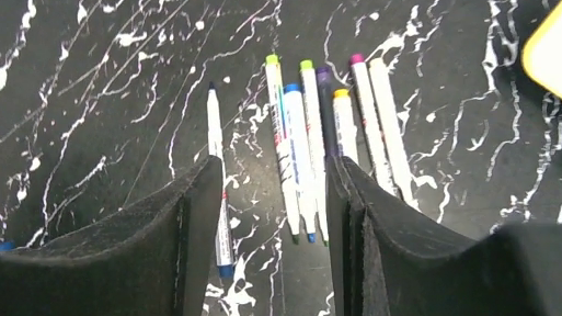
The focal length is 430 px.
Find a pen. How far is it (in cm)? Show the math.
Position in the image: (272, 67)
Edge pixels: (270, 55), (295, 242)
Size in the image = sqrt((295 - 270)^2 + (242 - 55)^2) = 189 px
Real size ≈ 13.4 cm
Distance = focal length * real size / size in the image = 430 * 13.4 / 189 = 30.5 cm
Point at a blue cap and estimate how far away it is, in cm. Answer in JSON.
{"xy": [226, 270], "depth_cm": 28.4}
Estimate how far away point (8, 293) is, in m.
0.04
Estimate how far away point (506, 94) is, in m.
0.33
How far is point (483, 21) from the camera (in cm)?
34.5
